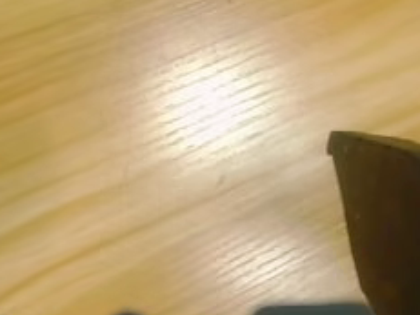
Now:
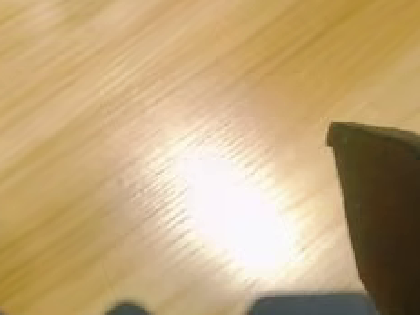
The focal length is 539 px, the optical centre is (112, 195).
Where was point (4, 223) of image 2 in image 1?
out of view
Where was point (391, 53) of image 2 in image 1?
out of view
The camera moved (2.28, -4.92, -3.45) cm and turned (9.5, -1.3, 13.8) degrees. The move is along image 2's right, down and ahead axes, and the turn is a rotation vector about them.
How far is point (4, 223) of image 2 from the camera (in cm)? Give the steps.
Same point in image 1: out of view, so can't triangulate
Estimated depth ≈ 24.7 cm
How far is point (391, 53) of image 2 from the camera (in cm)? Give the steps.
Same point in image 1: out of view, so can't triangulate
Estimated depth ≈ 29.9 cm
